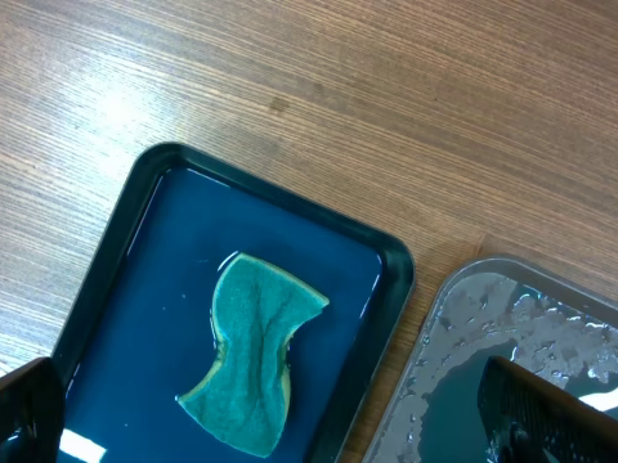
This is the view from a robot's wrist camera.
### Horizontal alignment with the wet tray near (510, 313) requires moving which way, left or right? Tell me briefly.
The wet tray near (510, 313) lies to the gripper's right.

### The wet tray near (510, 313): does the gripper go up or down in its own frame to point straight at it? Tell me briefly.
You'd move down.

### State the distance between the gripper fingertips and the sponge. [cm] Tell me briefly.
Straight-line range from the fingertips to the sponge: 16.7 centimeters.

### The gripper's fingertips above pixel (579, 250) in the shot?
No.

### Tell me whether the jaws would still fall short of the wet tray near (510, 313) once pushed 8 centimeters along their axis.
Yes.

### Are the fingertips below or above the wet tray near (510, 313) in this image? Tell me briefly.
In the image, the fingertips are below the wet tray near (510, 313).

